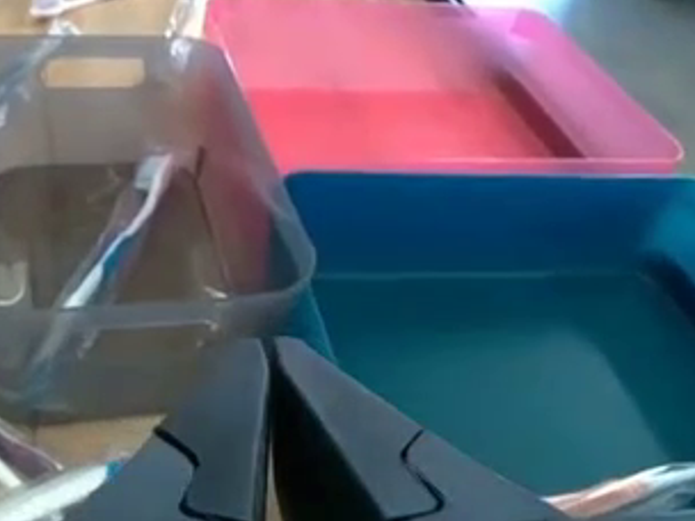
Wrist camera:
Which is the more distant of the spot at pixel 154,350 and the spot at pixel 440,282?
Answer:
The spot at pixel 440,282
nearer the camera? the spot at pixel 437,476 or the spot at pixel 428,291
Answer:
The spot at pixel 437,476
How much distance separates the camera from the spot at pixel 625,119?
Answer:
19.6 in
Report the depth value at the spot at pixel 378,117.
Answer:
21.2 in
How far is the spot at pixel 273,259 from me, looking through this camera?
Answer:
13.1 in
Can you estimate how far the spot at pixel 428,291 is from the spot at pixel 440,282?
Answer:
0.4 in
